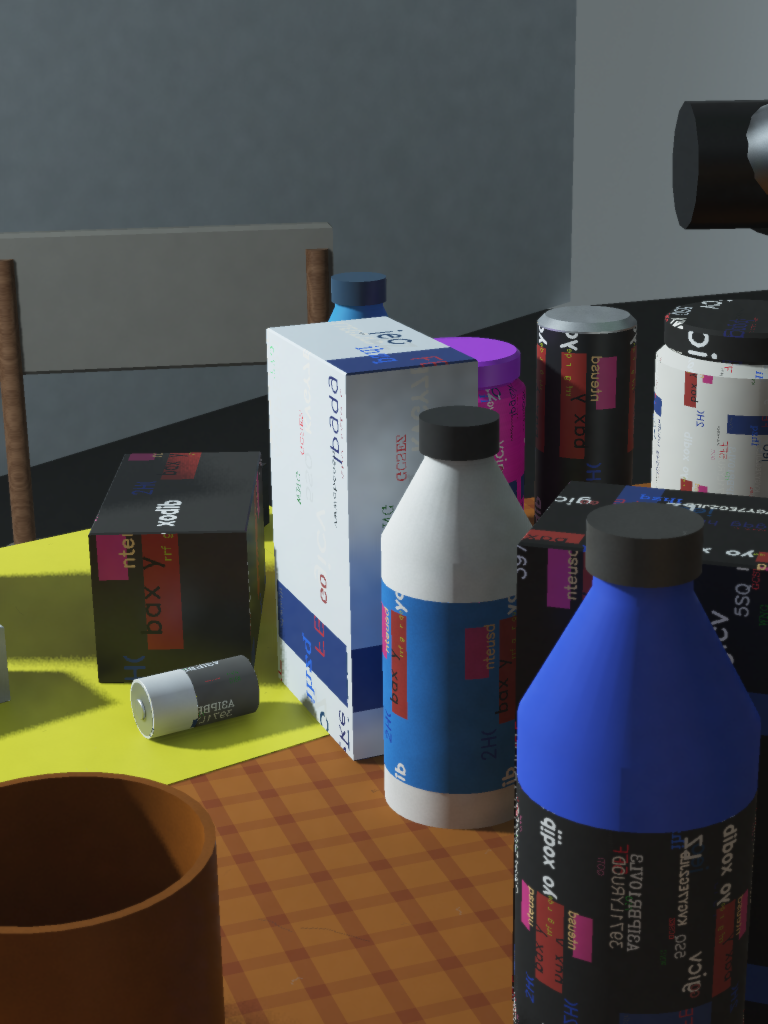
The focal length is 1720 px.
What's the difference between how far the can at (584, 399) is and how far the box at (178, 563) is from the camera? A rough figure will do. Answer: Around 13 centimetres
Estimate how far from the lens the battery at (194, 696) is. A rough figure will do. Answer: Around 73 centimetres
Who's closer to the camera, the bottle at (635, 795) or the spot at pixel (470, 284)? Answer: The bottle at (635, 795)
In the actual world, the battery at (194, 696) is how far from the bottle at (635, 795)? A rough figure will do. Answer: Around 33 centimetres
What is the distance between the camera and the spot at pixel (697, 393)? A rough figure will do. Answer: Around 79 centimetres
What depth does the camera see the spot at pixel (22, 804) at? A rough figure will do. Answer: Around 50 centimetres
